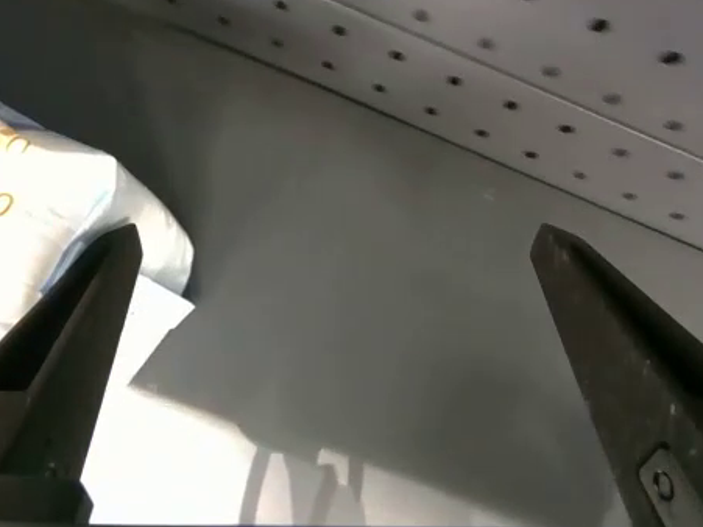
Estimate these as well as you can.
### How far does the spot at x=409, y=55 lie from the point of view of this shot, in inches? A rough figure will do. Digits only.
8

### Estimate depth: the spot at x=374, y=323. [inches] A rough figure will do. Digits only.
9

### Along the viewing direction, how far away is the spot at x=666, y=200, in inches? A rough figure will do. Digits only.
10

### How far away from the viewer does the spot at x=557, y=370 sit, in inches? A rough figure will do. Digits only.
10

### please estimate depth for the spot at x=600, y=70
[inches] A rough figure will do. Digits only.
7

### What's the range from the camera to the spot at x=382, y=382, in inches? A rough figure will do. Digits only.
9

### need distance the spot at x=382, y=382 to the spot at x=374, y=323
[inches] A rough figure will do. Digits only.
1

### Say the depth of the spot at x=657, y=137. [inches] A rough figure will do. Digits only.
8

